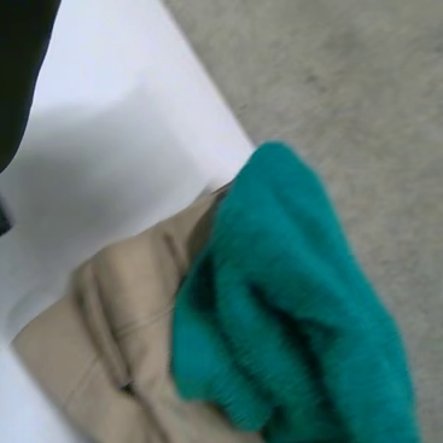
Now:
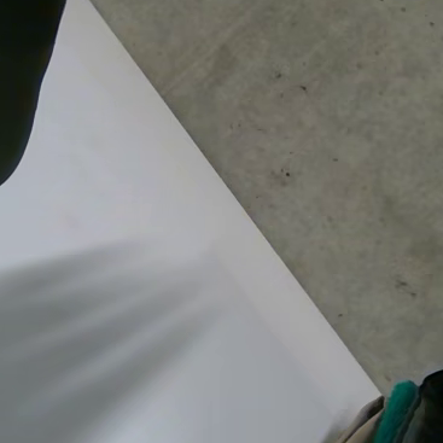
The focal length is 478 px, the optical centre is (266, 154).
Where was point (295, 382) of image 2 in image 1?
[173, 153]
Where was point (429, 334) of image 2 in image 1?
[330, 131]
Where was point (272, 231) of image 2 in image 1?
[179, 9]
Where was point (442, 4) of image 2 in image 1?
out of view
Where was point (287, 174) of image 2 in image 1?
out of view
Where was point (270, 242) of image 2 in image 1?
[177, 21]
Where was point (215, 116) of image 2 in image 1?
out of view
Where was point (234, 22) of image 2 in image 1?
out of view
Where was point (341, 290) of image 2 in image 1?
[248, 80]
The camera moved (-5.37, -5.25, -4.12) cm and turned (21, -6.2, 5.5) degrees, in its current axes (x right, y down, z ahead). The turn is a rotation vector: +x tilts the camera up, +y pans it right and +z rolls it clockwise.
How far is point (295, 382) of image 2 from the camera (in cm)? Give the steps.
Same point in image 1: (173, 153)
Lens distortion: small
Without the rotation = (173, 153) rotated by (-21, 6.2, -5.5) degrees = (231, 342)
Parallax in x = 231 - 295 = -64 px
Pixels from centre = 231 - 266 = -35 px
Depth = (focal length × move right - pixels from centre × move ahead) / parallax = (478 × (-5.37) - (-35) × (-4.12)) / (-64) = (-2566.86 - 144.2) / (-64) = -2711.06 / (-64) = 42.4 cm
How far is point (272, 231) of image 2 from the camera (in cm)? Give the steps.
Same point in image 1: (179, 9)
Lens distortion: small
Without the rotation = (179, 9) rotated by (-21, 6.2, -5.5) degrees = (230, 195)
Parallax in x = 230 - 272 = -42 px
Pixels from centre = 230 - 266 = -36 px
Depth = (focal length × move right - pixels from centre × move ahead) / parallax = (478 × (-5.37) - (-36) × (-4.12)) / (-42) = (-2566.86 - 148.32) / (-42) = -2715.18 / (-42) = 64.6 cm
